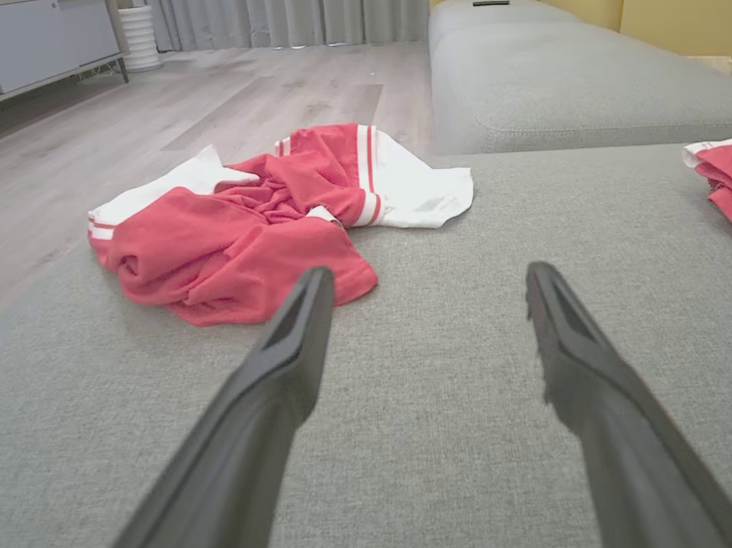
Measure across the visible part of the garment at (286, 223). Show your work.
Actual size: about 27.2 cm
Edges: (99, 260), (472, 188)
Size in pixels = sqrt((472 - 99)^2 + (260 - 188)^2) = 380 px
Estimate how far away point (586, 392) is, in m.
0.076
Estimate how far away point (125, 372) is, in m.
0.264
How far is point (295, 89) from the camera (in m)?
2.479
